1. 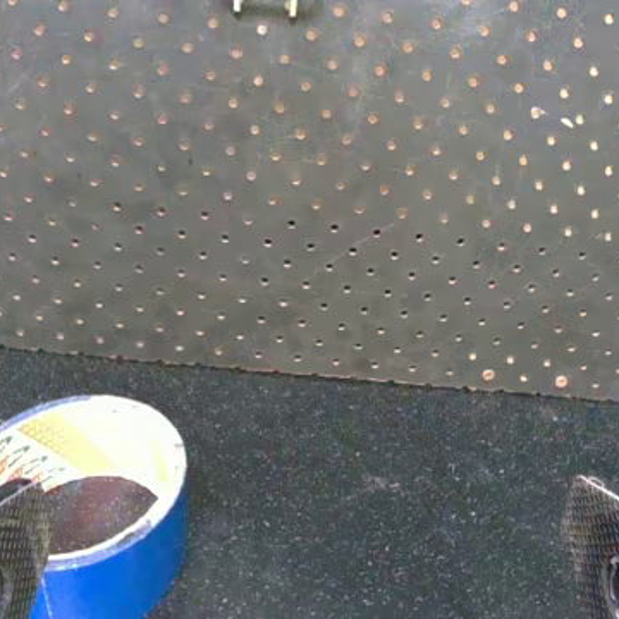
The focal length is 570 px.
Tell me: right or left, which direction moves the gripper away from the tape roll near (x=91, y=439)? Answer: right
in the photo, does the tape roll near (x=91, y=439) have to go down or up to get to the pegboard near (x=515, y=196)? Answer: up
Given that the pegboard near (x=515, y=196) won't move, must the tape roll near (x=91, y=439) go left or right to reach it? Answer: right
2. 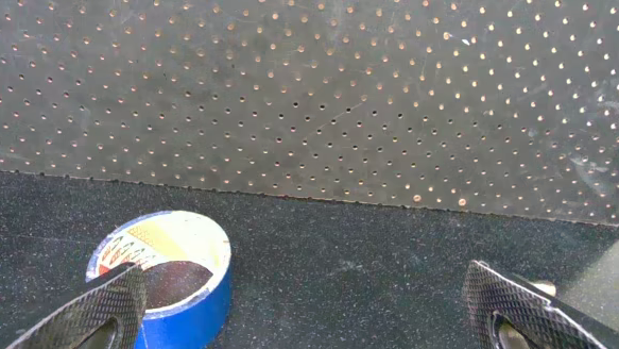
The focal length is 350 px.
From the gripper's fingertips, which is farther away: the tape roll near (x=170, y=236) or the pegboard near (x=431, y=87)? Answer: pegboard
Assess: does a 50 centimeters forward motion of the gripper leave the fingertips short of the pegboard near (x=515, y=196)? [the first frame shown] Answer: No.
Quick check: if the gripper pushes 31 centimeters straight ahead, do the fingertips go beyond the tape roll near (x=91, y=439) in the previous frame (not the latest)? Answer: Yes.
